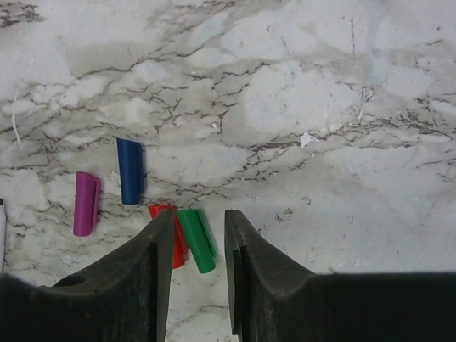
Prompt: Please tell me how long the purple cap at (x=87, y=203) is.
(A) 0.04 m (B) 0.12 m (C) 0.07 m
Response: A

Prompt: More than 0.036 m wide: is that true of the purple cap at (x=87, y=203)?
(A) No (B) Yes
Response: A

